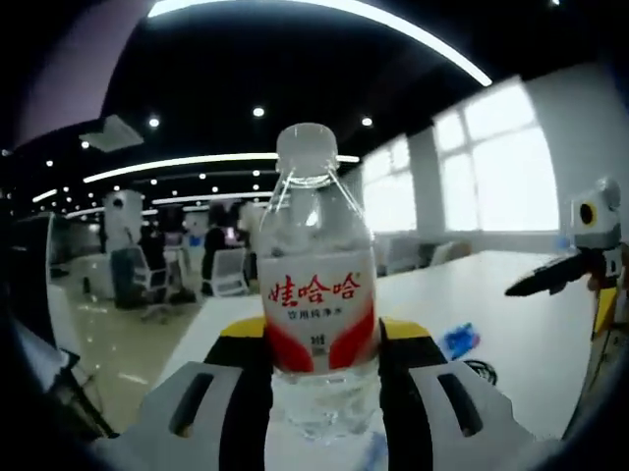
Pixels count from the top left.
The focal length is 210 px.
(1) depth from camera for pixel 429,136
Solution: around 8.8 feet
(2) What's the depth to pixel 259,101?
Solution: around 8.3 feet
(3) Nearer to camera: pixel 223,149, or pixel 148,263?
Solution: pixel 148,263
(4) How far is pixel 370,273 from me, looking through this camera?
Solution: around 0.3 feet
